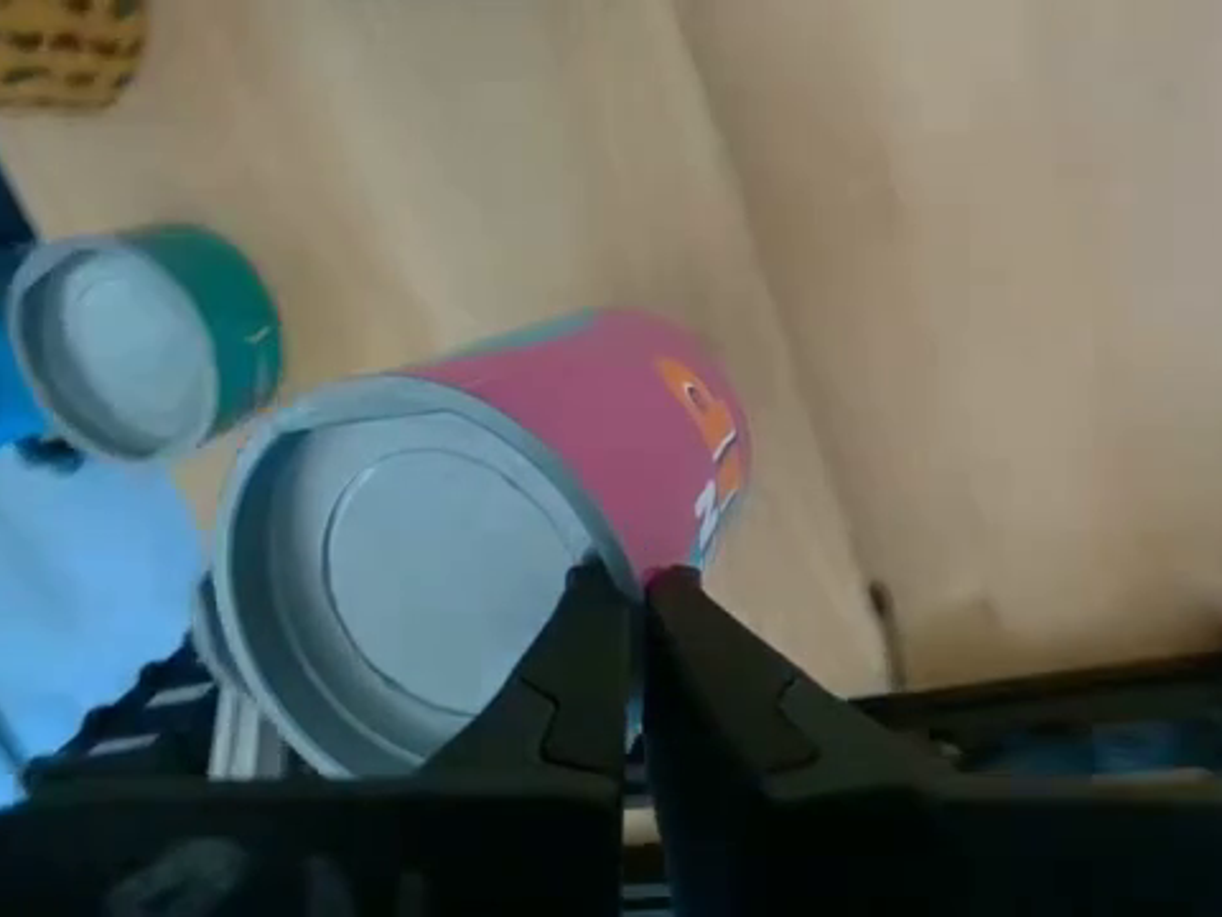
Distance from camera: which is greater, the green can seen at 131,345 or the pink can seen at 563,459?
the green can

